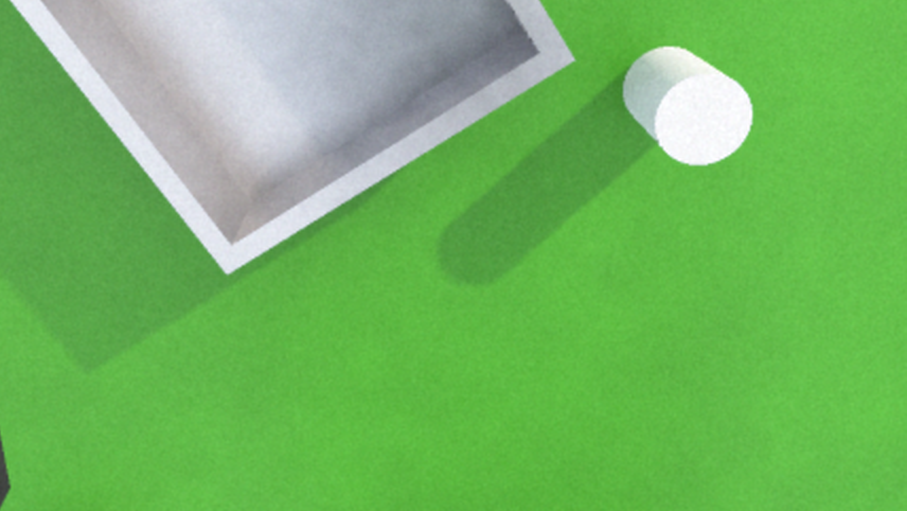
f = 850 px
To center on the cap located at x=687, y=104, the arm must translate right.
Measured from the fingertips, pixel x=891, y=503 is 236 mm away.
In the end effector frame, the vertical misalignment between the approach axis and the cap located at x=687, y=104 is 7 mm up.
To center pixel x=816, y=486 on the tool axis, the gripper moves 124 mm right and 120 mm down.
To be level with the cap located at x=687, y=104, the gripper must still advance 110 mm.
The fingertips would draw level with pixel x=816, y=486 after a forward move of 136 mm.
